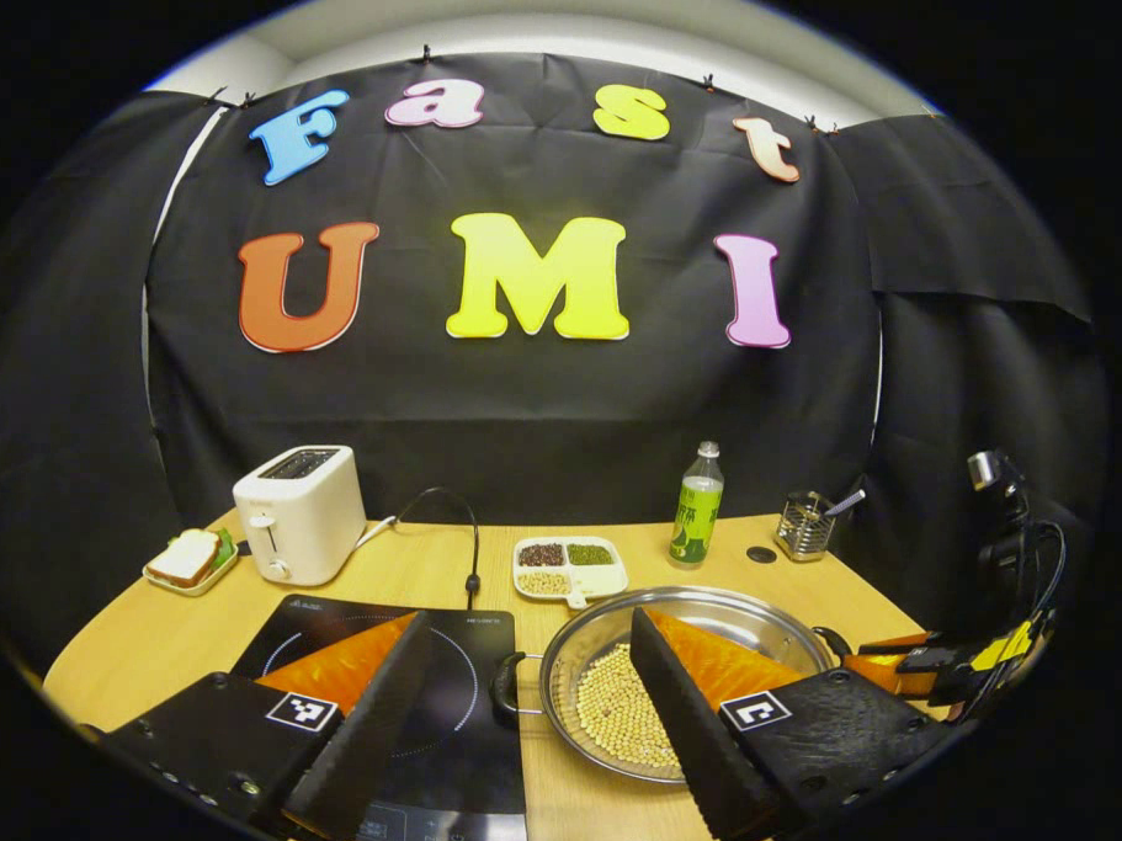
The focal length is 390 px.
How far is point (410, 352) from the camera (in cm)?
65.9
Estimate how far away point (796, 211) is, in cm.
58.7
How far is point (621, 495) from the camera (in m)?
0.77
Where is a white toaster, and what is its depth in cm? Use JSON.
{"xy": [299, 494], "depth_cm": 38.7}
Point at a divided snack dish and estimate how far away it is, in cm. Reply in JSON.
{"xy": [551, 558], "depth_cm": 49.7}
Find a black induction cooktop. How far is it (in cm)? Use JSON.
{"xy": [447, 736], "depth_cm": 20.1}
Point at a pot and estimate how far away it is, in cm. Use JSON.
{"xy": [726, 613], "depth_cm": 32.7}
